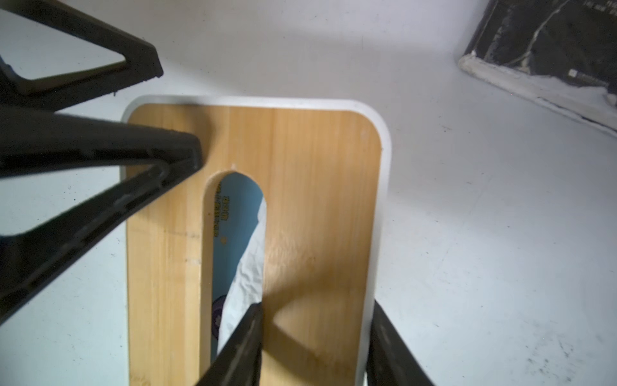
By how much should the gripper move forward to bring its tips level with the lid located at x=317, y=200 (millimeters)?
9 mm.
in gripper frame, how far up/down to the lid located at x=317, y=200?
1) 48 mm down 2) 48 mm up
2
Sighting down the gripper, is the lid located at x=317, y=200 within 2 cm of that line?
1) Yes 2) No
2
